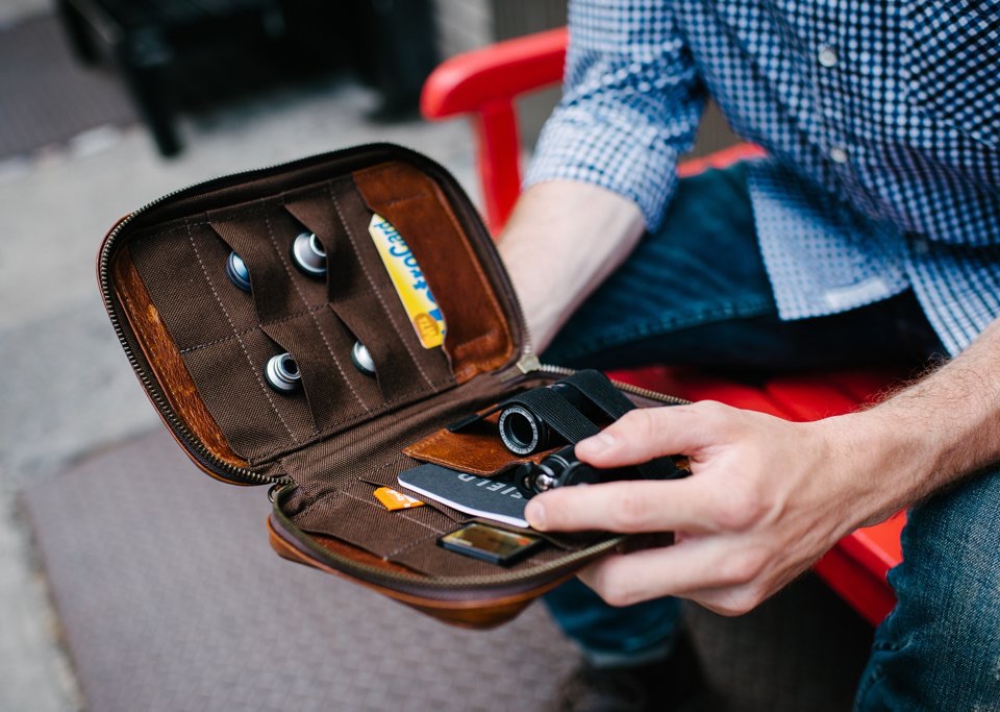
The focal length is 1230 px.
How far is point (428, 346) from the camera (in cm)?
73.5
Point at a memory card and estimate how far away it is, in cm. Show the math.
Pixel: (491, 543)
Opposite edges: (439, 539), (541, 545)
Apparent size = sqrt((541 - 439)^2 + (545 - 539)^2) = 102 px
Actual size: about 4.9 cm
Distance from the camera = focal length * actual size / apparent size = 1230 * 4.9 / 102 = 59.1 cm
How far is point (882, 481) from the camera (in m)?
0.615
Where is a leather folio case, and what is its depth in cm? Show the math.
Pixel: (335, 398)
Opposite edges: (194, 186), (527, 603)
Apparent size = sqrt((527 - 194)^2 + (603 - 186)^2) = 534 px
Actual size: about 29.5 cm
Distance from the camera = focal length * actual size / apparent size = 1230 * 29.5 / 534 = 67.9 cm
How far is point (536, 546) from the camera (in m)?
0.582
